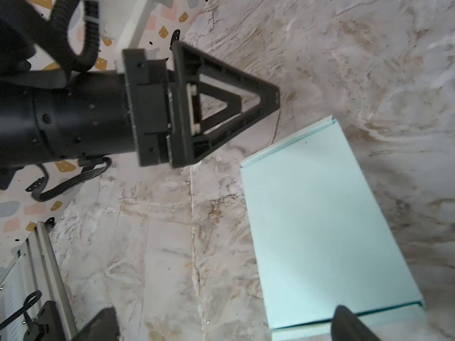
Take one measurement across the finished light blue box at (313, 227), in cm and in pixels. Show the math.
Actual span ≈ 10.2 cm
Opposite edges: (253, 239), (382, 215)
Span in pixels = sqrt((382 - 253)^2 + (239 - 215)^2) = 131 px
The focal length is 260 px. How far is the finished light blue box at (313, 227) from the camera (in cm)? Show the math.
Distance from the camera = focal length * actual span / span in pixels = 260 * 10.2 / 131 = 20.2 cm
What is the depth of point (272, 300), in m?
0.200
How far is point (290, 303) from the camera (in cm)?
19.2
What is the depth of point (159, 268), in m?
0.327
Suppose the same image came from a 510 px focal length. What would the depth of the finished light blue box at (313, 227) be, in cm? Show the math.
Distance from the camera = focal length * actual span / span in pixels = 510 * 10.2 / 131 = 39.7 cm
